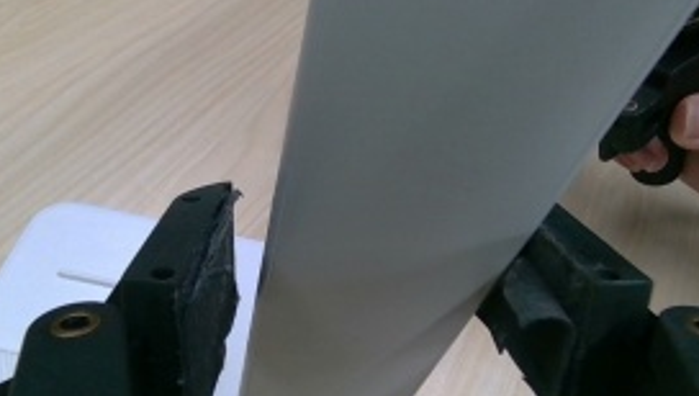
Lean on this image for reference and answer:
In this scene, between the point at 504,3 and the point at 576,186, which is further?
the point at 576,186

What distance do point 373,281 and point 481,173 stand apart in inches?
1.03

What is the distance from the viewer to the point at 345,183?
0.250 ft

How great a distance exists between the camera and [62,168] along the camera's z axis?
27.0 cm

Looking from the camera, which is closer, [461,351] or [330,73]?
[330,73]

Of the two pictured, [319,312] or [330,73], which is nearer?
[330,73]

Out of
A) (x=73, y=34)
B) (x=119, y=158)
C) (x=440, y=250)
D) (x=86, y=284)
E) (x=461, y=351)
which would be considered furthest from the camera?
(x=73, y=34)

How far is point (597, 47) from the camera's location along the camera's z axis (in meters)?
0.062

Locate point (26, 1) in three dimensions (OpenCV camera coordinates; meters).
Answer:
(-0.213, -0.130, 0.351)

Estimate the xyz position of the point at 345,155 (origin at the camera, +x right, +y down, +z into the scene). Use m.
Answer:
(-0.001, -0.006, 0.073)

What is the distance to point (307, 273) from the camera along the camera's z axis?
8.9cm

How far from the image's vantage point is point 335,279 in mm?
89

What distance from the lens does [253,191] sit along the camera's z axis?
287mm

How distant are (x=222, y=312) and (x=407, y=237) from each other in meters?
0.033

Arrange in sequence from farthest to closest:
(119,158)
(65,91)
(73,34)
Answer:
1. (73,34)
2. (65,91)
3. (119,158)

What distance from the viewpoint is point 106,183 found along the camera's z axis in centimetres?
27.0

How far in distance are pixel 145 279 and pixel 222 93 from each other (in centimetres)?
27.6

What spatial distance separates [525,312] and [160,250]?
5.3 cm

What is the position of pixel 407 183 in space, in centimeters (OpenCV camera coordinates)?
(0.8, -0.2, 7.6)

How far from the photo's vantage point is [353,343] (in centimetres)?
10.2

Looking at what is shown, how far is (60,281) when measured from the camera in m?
0.216

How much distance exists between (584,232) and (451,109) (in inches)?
1.33
